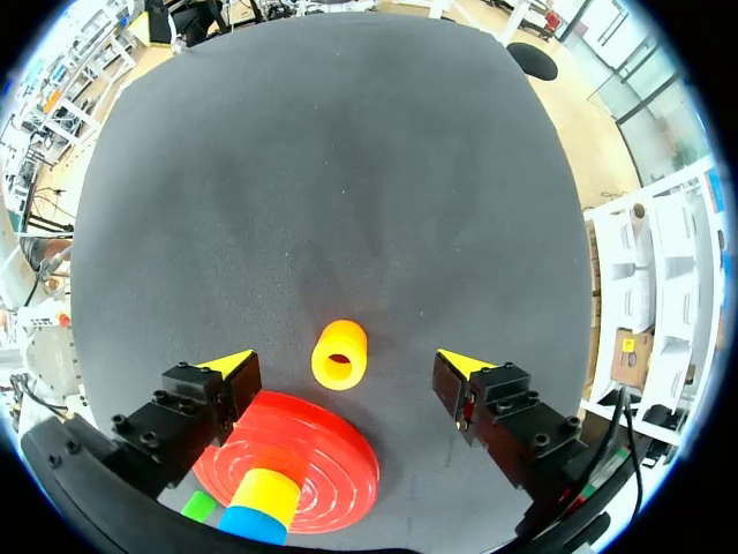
From this vantage point, how far off is the orange cylinder at pixel (340, 354)? [millimetres] Roughly is fine. Reply in plain English. 120 millimeters.
From this vantage point, how far off is the surface at (315, 432)? [millimetres] Roughly is fine. Reply in plain English. 135 millimeters.
From this vantage point, how far off is the surface at (241, 182)? [millimetres] Roughly is fine. Reply in plain English. 173 millimeters.
From this vantage point, how far off is the surface at (439, 225)? [millimetres] Roughly is fine. Reply in plain English. 170 millimeters.
From this vantage point, how far off is the surface at (436, 398)? [millimetres] Roughly is fine. Reply in plain English. 158 millimeters.
From this vantage point, how far off is the surface at (300, 361)? [millimetres] Roughly is fine. Reply in plain English. 161 millimeters.
Tell me how far it is between the surface at (241, 182) and the orange cylinder at pixel (340, 354). [millimetres] Roughly is fine. Reply in plain English. Estimated: 151 millimeters.
